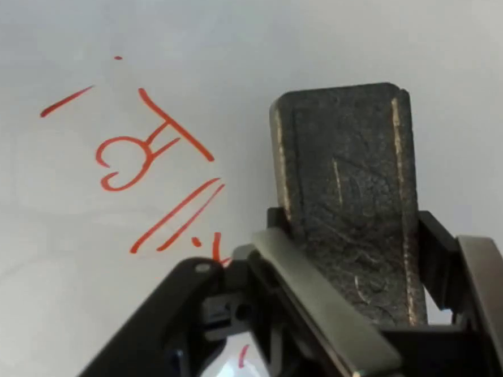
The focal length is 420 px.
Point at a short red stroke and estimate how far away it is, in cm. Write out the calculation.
Location: (62, 101)
Opposite edges: (40, 115), (90, 85)
Apparent size = √((90 − 40)² + (115 − 85)²) = 58 px
Actual size ≈ 2.7 cm
Distance = focal length × actual size / apparent size = 420 × 2.7 / 58 = 19.6 cm
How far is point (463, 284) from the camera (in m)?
0.125
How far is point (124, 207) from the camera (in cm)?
20.4
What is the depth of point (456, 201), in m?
0.260
